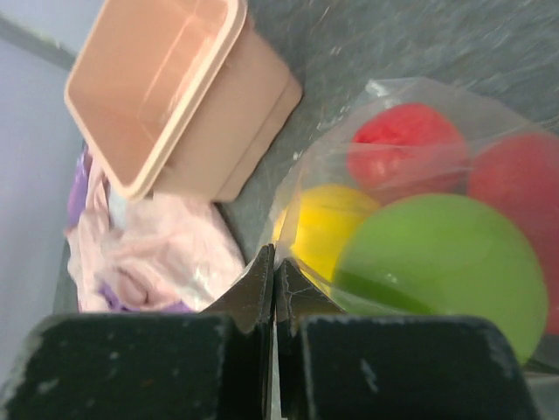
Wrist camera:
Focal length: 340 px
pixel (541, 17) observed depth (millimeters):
272
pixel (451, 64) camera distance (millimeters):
307
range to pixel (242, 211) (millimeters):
426
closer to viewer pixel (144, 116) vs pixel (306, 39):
pixel (306, 39)
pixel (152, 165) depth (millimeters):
303
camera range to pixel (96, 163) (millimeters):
633
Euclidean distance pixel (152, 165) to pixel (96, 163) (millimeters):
404
